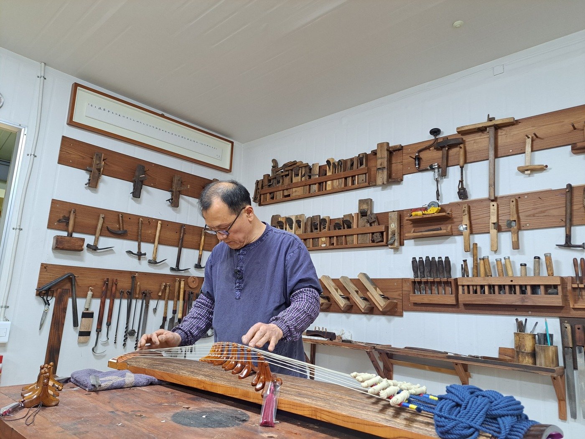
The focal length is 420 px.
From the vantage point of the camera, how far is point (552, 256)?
302 cm

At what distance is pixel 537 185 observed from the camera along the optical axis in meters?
3.18

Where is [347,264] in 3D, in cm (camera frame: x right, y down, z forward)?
(55, 45, 420)

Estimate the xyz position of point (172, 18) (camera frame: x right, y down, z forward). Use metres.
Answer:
(-0.93, -1.55, 3.25)

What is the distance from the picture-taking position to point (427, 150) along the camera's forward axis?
383 cm

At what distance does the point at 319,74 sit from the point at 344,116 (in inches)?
29.9

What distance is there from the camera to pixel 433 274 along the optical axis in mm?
3500

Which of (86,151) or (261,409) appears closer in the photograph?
(261,409)

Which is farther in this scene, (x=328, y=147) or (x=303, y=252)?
(x=328, y=147)

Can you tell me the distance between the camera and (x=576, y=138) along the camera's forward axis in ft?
10.00

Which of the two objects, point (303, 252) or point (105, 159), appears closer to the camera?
point (303, 252)

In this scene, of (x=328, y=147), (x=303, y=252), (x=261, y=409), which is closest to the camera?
(x=261, y=409)

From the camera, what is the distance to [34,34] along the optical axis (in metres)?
3.53

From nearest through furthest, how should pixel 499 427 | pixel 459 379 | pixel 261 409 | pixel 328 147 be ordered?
pixel 499 427
pixel 261 409
pixel 459 379
pixel 328 147

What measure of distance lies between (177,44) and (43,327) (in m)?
2.73

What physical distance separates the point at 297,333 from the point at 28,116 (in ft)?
11.1

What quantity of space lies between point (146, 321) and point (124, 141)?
1.92 metres

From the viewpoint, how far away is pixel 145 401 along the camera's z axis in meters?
1.54

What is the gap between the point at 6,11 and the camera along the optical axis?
10.7ft

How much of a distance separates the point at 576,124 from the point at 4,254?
467 cm

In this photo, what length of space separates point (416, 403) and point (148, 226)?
3895 mm

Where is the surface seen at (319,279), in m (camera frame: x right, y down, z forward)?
(0.28, 0.62, 4.34)

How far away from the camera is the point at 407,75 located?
3895 millimetres
